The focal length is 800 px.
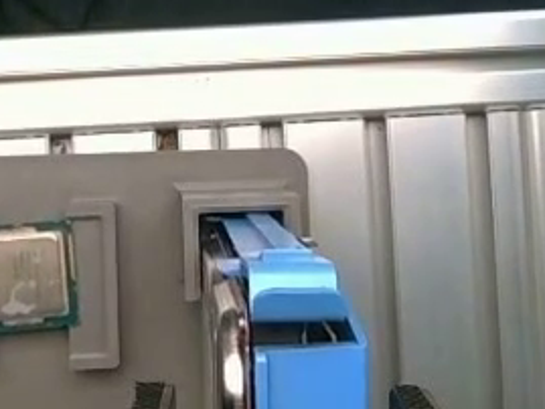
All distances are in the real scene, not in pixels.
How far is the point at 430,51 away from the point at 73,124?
5.51 inches

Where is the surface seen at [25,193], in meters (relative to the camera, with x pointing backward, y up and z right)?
(-0.289, 0.004, -0.090)

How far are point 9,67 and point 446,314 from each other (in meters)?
0.192

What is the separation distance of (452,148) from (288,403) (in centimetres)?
18.7

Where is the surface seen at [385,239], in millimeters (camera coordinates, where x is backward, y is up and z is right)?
(-314, -13, 43)

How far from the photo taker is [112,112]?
0.299m

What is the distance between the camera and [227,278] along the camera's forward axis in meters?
0.177

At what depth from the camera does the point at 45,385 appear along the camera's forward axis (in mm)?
295

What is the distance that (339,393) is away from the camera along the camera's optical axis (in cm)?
15.1

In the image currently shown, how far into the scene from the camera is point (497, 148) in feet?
1.039

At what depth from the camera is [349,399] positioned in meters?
0.151

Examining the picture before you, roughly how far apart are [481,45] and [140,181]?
14.1 cm

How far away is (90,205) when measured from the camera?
0.285 m

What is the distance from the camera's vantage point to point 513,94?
12.43 inches

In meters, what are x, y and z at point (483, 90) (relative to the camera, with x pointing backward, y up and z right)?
(-0.314, 0.045, 0.082)

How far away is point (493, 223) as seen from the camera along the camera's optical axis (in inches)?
12.55
